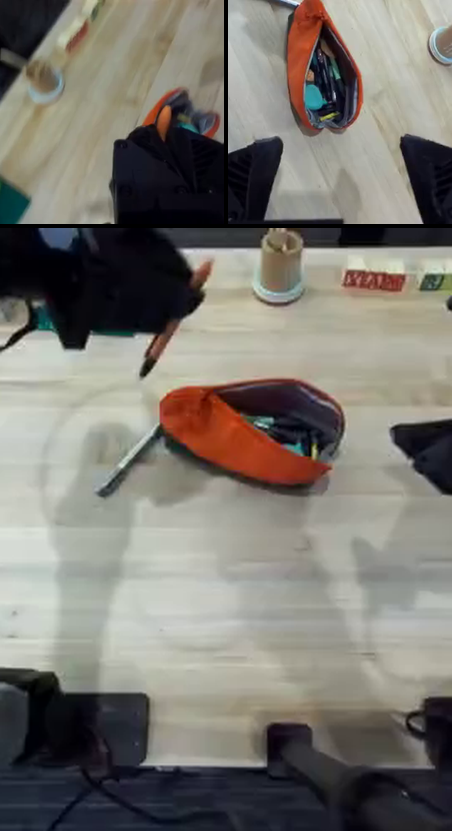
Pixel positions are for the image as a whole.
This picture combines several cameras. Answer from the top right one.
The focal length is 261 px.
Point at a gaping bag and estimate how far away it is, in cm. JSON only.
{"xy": [323, 71], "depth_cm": 44.2}
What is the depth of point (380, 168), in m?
0.487
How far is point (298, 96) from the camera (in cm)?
37.6
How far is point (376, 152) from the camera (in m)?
0.490
